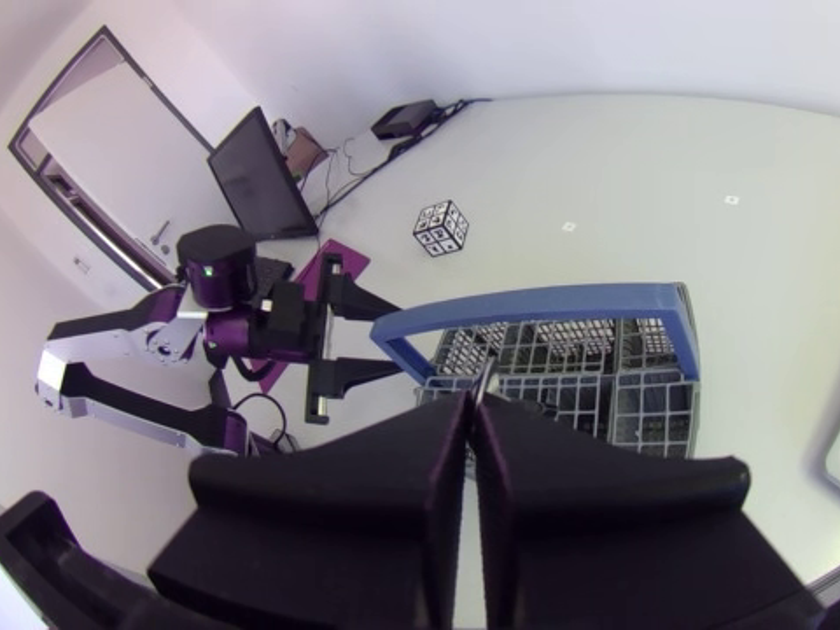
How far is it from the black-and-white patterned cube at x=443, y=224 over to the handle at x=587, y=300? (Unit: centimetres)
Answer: Roughly 43.8 centimetres.
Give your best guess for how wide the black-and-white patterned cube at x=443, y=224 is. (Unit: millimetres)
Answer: That'd be about 83 millimetres.
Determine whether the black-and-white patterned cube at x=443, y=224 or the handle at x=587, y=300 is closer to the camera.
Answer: Closer: the handle
